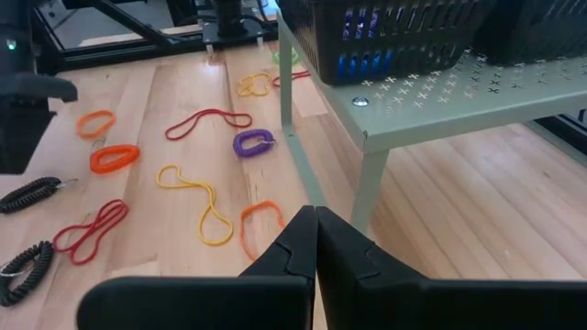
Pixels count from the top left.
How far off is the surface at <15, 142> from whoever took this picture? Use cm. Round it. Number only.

31

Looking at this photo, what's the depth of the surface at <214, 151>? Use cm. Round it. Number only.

38

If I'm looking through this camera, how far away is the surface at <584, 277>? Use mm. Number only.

241

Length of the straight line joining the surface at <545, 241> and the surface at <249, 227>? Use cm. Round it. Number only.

27

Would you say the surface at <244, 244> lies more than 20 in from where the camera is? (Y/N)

N

